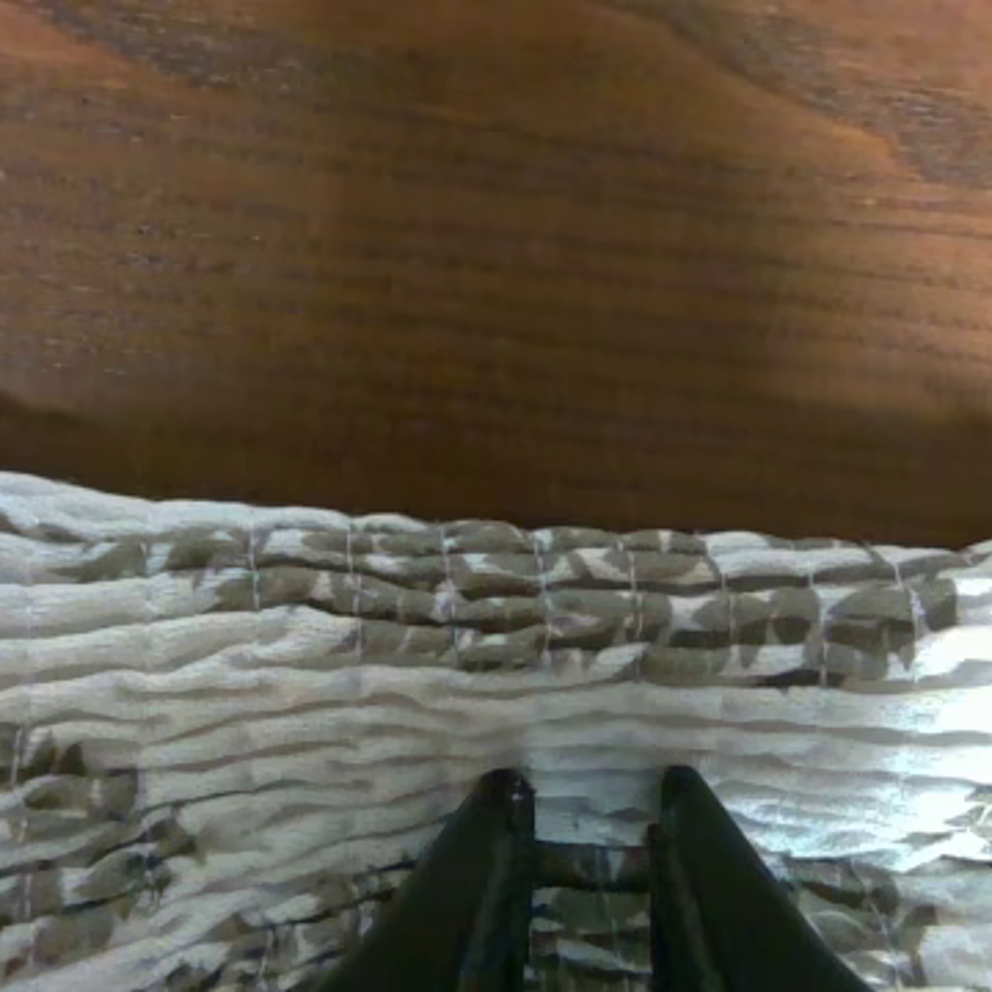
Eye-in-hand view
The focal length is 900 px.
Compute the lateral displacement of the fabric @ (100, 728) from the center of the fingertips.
left by 45 mm
